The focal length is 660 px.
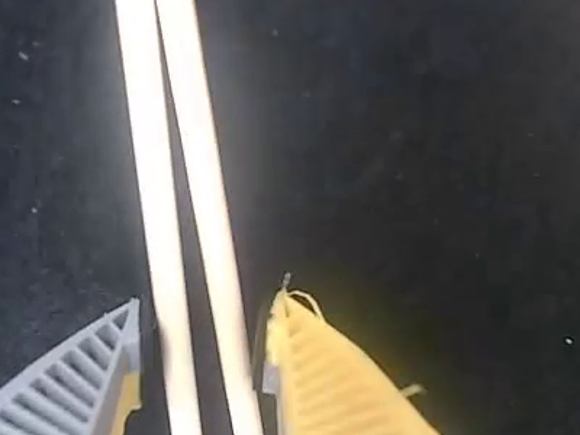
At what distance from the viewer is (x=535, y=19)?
121 mm

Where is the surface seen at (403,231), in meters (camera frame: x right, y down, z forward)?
(0.021, 0.003, 0.128)

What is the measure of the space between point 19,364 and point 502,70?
102 mm

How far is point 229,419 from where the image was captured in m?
0.13

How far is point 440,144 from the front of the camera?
0.408 feet

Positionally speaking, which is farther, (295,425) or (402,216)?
(402,216)

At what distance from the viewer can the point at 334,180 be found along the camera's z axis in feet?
0.40

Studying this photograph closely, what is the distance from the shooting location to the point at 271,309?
12.5 cm

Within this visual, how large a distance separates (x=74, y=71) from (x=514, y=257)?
8.9 centimetres

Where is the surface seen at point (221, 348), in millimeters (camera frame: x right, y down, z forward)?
(-13, 25, 123)

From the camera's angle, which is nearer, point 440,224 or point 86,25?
point 86,25

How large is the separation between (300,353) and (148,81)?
0.172 ft

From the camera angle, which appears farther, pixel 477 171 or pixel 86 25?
pixel 477 171

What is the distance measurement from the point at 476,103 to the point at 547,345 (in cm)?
5.4

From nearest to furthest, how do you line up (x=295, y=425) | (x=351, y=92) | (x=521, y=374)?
(x=295, y=425), (x=351, y=92), (x=521, y=374)

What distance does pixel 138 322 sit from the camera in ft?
0.38

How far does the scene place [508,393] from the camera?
143mm

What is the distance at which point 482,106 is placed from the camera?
124 mm

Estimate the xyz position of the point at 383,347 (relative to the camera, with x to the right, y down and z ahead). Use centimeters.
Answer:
(1.8, 2.6, 13.4)

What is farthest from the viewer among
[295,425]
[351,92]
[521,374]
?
[521,374]

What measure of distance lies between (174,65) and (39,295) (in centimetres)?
4.8

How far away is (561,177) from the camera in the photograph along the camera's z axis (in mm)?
131
